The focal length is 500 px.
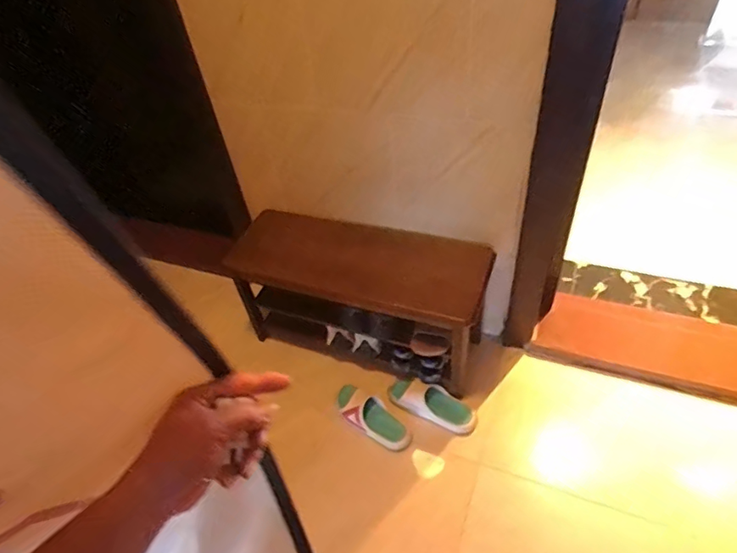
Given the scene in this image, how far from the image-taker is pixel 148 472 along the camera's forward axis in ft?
1.298

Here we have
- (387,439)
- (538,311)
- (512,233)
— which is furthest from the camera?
(538,311)

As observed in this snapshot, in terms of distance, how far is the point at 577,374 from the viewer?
5.841ft

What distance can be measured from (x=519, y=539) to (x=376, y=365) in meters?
0.646

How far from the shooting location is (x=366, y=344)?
1.680 metres

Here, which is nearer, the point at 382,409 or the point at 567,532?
the point at 567,532

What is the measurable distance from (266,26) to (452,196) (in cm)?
69.8

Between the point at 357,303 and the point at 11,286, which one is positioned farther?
the point at 357,303

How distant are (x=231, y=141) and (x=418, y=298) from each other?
840mm

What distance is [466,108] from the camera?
1.282 m

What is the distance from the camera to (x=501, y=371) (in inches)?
70.71

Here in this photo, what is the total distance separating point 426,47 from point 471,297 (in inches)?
27.66

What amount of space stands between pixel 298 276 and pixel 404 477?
72.8 centimetres

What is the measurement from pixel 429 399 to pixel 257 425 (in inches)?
49.79

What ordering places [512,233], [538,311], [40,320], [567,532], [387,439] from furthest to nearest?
1. [538,311]
2. [387,439]
3. [512,233]
4. [567,532]
5. [40,320]

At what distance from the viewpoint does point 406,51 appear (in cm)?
126.0

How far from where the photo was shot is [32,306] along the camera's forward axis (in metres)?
0.236

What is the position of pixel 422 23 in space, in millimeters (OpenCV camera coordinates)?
(125, -595, 1192)

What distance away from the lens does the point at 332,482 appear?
163.8 cm

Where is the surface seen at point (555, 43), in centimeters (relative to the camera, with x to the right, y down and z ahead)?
(37.5, -46.9, 104.1)

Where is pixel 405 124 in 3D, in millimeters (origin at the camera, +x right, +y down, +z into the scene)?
(101, -421, 1398)

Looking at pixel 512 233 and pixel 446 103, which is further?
pixel 512 233

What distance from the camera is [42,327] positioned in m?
0.255
